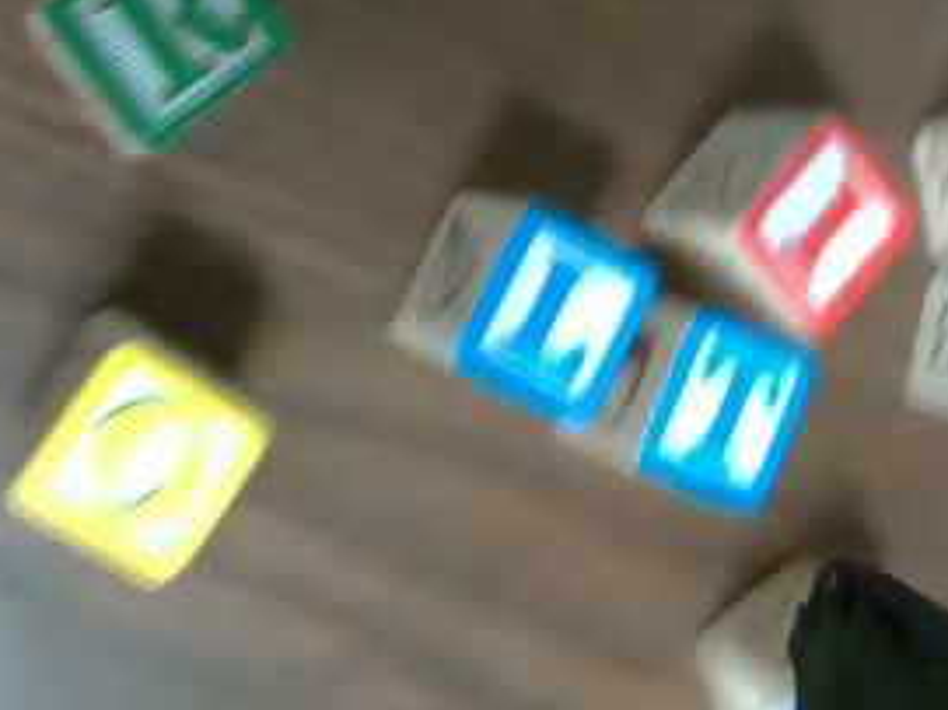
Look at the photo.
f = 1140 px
[request] Width of the yellow-faced cube at x=138, y=470 please.
1: 2.9 cm
2: 8.1 cm
3: 13.5 cm
4: 4.9 cm
[reply] 1: 2.9 cm
[request] Along the viewing direction, how far away is the yellow-faced cube at x=138, y=470?
1: 17.4 cm
2: 11.2 cm
[reply] 1: 17.4 cm
